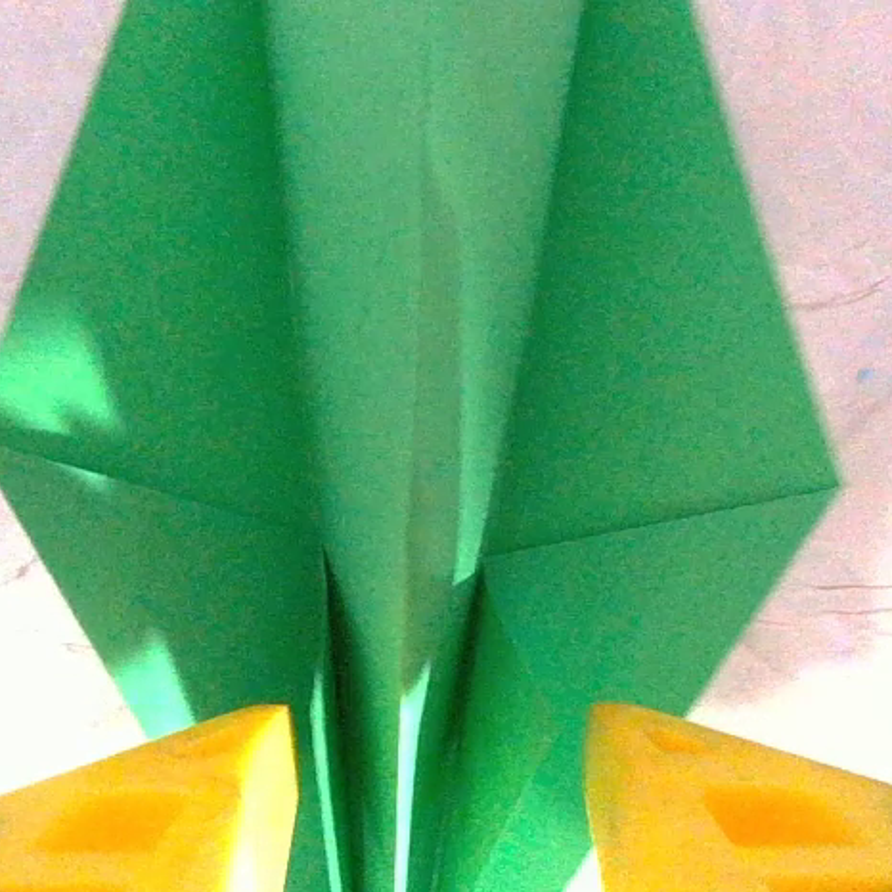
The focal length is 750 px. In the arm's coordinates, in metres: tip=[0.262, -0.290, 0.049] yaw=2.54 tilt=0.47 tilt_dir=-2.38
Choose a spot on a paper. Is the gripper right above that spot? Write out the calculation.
Paper: at (395, 420)
Going straight down, the gripper lands at: (428, 709)
Error right in the picture ≈ -0.004 m
Error up in the picture ≈ 0.041 m
Picture right, in the arm's axes = (cos(yaw), sin(yaw)) = (cos(2.54), sin(2.54)) = (-0.824, 0.566)
Picture up, in the arm's axes = (-sin(yaw), cos(yaw)) = (-0.566, -0.824)
Move = error right × picture right + error up × picture up = -0.004 × (-0.824, 0.566) + 0.041 × (-0.566, -0.824) = (-0.020, -0.036) m
Goal = tip + move = (0.262, -0.290) + (-0.020, -0.036) = (0.242, -0.326) m
Length of the move = √((-0.020)² + (-0.036)²) = 0.041 m
Lined up (within 0.02 m)? 0.041 ≥ 0.02, so no
